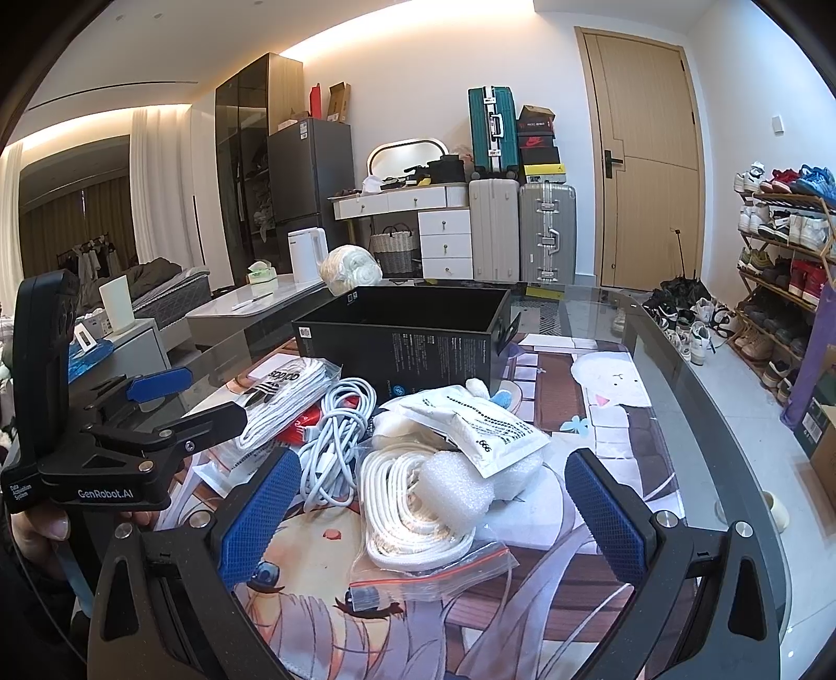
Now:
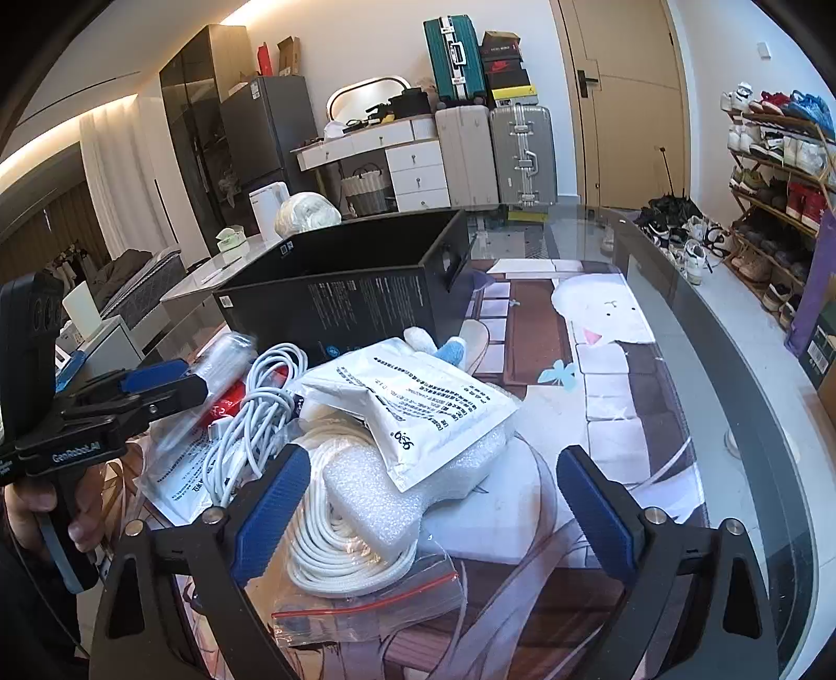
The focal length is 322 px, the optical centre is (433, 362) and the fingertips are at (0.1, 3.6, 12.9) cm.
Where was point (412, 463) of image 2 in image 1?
[490, 461]
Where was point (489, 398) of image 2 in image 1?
[532, 431]
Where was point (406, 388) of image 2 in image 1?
[475, 419]
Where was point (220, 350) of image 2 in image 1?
[309, 372]
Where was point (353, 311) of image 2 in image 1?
[427, 360]
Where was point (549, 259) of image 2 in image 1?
[569, 337]
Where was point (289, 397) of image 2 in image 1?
[364, 420]
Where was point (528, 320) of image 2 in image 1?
[552, 385]
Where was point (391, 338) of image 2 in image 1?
[454, 385]
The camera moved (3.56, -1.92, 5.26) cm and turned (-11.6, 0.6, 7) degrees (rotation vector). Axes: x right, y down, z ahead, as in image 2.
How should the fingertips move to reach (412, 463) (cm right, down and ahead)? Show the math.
In image 1: (490, 461)
Lens distortion: small
Without the rotation = (490, 461) rotated by (11.6, -0.6, -7) degrees = (492, 386)
Shift in x = 492 − 412 = 80 px
Pixels from centre = 492 − 433 = 59 px
Depth = (focal length × move right − pixels from centre × move ahead) / shift = (322 × 3.56 − 59 × 5.26) / 80 = (1146.32 − 310.34) / 80 = 835.98 / 80 = 10.4 cm
Right of the camera = (x − centre x) × depth / focal length = (412 − 433) × 10.4 / 322 = -0.7 cm
Down from the camera = (y − centre y) × depth / focal length = (463 − 362) × 10.4 / 322 = 3.3 cm
From the fingertips = (right, down, depth) − fingertips = (-0.7, 3.3, 10.4) − (0.1, 3.6, 12.9) = (-0.8, -0.3, -2.5) cm
Between the fingers? yes
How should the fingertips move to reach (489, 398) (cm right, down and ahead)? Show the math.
In image 1: (532, 431)
Lens distortion: small
Without the rotation = (532, 431) rotated by (11.6, -0.6, -7) degrees = (530, 353)
Shift in y = 353 − 398 = -45 px
Pixels from centre = 353 − 362 = -9 px
Depth = (focal length × move down − pixels from centre × move ahead) / shift = (322 × (-1.92) − (-9) × 5.26) / (-45) = (-618.24 − (-47.34)) / (-45) = -570.9 / (-45) = 12.7 cm
Right of the camera = (x − centre x) × depth / focal length = (489 − 433) × 12.7 / 322 = 2.2 cm
Down from the camera = (y − centre y) × depth / focal length = (398 − 362) × 12.7 / 322 = 1.4 cm
From the fingertips = (right, down, depth) − fingertips = (2.2, 1.4, 12.7) − (0.1, 3.6, 12.9) = (2.1, -2.2, -0.2) cm
Between the fingers? no
